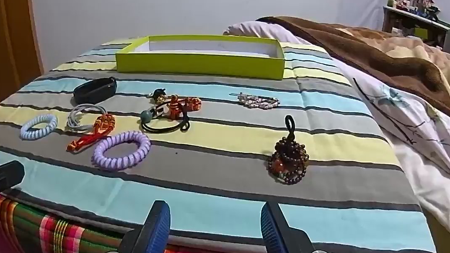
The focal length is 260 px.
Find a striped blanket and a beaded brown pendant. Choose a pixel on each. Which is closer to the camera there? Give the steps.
Striped blanket: pixel (356, 205), depth ~ 17.2 cm
Beaded brown pendant: pixel (288, 163), depth ~ 20.1 cm
Compare the depths: 17.2 < 20.1
Closer to the camera: striped blanket
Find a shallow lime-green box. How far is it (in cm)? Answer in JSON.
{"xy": [172, 54], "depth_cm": 38.1}
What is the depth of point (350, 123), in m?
0.27
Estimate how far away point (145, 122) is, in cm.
27.3
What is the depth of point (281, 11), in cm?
155.8
